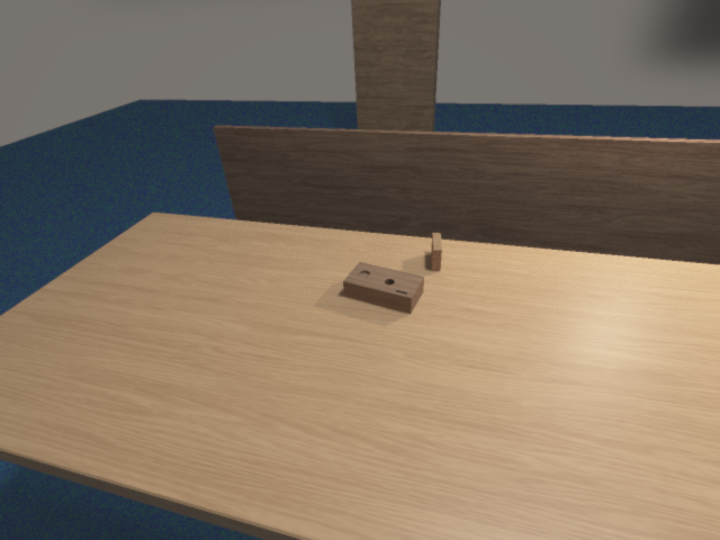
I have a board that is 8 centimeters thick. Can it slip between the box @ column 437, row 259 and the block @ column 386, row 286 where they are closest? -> nope
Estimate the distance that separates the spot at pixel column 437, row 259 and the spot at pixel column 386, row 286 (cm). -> 12 centimeters
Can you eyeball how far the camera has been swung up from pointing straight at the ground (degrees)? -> 55°
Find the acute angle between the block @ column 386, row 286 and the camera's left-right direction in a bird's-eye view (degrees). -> 26°
